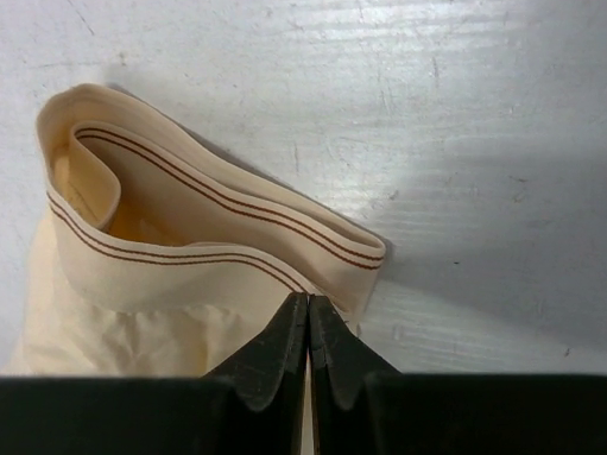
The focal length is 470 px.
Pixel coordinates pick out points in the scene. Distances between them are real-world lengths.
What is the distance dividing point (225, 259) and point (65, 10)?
11.7 centimetres

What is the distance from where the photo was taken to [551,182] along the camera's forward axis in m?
0.126

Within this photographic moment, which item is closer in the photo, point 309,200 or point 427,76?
point 427,76

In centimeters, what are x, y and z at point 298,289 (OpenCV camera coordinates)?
(-0.2, 2.2, 16.5)

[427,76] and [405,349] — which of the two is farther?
[405,349]

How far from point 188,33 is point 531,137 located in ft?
0.378

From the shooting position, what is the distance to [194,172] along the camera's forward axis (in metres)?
0.172

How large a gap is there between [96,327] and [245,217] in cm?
7.1

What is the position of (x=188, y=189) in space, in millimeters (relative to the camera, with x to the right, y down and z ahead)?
(-43, -14, 175)

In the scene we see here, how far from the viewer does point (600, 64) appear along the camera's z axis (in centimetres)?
11.2

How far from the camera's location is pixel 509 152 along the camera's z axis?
0.129m

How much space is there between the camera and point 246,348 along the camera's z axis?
9.7 centimetres

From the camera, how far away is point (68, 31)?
186 mm

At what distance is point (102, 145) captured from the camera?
178 millimetres

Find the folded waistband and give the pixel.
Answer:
[206, 240]

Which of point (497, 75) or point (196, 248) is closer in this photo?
point (497, 75)

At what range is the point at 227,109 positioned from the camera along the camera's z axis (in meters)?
0.165

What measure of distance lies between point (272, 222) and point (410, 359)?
70 millimetres
